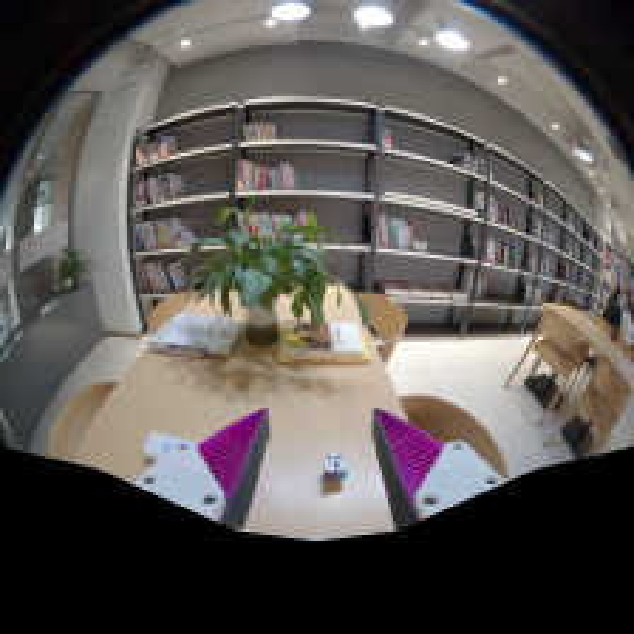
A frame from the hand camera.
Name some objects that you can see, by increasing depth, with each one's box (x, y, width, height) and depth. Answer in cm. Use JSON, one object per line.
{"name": "wooden table", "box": [74, 331, 331, 207], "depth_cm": 46.6}
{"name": "wooden chair", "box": [399, 396, 110, 82], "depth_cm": 50.8}
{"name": "green potted plant", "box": [187, 212, 181, 133], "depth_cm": 54.2}
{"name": "book", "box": [277, 320, 94, 42], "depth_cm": 62.3}
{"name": "book", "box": [150, 314, 91, 43], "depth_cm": 63.3}
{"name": "wooden chair", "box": [147, 292, 43, 42], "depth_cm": 90.9}
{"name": "wooden chair", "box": [357, 294, 51, 71], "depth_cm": 104.6}

